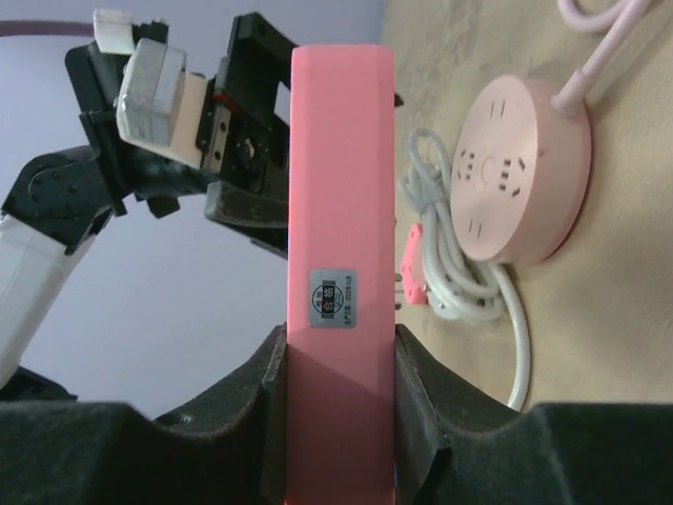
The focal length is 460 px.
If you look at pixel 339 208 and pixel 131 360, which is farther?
pixel 131 360

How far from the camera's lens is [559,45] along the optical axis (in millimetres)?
240

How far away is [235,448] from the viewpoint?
0.064m

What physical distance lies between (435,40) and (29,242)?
39.7 cm

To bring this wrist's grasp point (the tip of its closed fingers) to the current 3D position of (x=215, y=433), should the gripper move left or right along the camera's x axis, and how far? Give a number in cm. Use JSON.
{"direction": "left", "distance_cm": 1.8}

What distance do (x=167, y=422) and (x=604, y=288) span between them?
0.188 metres

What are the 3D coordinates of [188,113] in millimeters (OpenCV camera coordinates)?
(-89, -84, 279)

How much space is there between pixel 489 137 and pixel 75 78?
28.8cm

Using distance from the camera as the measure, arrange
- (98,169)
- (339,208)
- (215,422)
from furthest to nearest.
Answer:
(98,169) → (339,208) → (215,422)

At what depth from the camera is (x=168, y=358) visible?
0.748 m

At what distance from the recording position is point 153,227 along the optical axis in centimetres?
73.1

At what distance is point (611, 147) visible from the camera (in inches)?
7.69

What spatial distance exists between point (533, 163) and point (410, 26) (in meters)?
0.408

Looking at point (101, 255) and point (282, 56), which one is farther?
point (101, 255)

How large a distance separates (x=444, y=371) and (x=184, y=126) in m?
0.236

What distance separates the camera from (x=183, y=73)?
10.51 inches

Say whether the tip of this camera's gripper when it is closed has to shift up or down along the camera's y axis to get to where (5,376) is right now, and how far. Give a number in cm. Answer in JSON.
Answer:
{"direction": "down", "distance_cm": 7.8}

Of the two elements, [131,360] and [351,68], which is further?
[131,360]

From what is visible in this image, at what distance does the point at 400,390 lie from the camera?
0.108 metres

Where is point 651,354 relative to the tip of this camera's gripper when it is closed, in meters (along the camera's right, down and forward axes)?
(0.116, 0.010, 0.018)

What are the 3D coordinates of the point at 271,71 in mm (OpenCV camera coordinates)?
(-45, -127, 323)

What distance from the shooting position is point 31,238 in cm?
35.0

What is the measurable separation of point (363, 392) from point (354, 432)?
1.0 cm

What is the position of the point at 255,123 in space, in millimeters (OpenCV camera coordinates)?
(-56, -89, 317)

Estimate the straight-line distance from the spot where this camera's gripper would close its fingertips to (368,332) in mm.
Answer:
31

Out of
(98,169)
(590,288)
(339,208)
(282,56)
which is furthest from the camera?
(98,169)

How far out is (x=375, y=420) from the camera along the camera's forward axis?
115 mm
